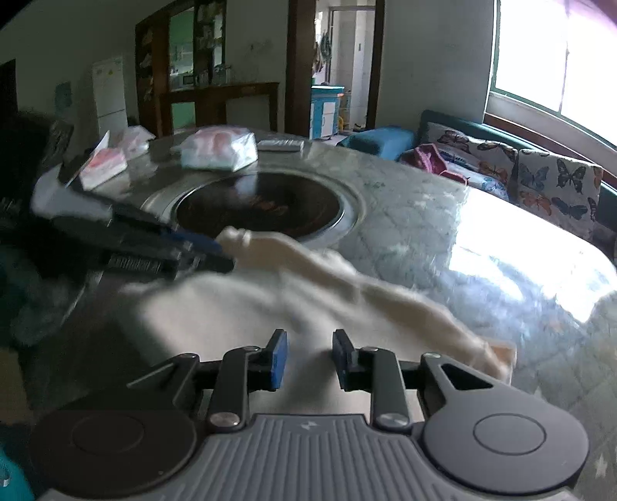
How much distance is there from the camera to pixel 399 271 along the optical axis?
27.0 cm

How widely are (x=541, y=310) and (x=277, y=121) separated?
2.603 metres

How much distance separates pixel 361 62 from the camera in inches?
136.82

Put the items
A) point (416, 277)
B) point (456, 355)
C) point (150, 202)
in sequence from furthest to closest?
1. point (150, 202)
2. point (416, 277)
3. point (456, 355)

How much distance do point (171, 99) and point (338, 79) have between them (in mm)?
2533

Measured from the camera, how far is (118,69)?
2584mm

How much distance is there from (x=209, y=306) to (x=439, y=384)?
16.8 centimetres

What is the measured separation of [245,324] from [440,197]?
1.271 ft

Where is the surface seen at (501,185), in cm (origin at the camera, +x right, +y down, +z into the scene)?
(111.5, -47.2, 133.3)

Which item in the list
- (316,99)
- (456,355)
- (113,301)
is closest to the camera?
(456,355)

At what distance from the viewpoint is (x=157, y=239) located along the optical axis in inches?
6.84

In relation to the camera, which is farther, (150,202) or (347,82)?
(347,82)

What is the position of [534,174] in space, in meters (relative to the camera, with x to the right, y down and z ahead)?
(1.321, -0.544, 1.218)

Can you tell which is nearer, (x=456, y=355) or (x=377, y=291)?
(x=456, y=355)

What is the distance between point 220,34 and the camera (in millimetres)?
2341

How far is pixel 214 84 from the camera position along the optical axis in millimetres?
2190

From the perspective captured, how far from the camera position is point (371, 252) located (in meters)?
0.294

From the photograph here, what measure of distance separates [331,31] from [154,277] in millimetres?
4393

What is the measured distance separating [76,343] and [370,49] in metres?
4.720

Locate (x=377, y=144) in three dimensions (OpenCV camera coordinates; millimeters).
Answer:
(323, -574, 1231)

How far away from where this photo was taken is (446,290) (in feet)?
0.820

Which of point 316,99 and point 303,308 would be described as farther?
point 316,99

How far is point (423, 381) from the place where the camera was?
0.082 metres
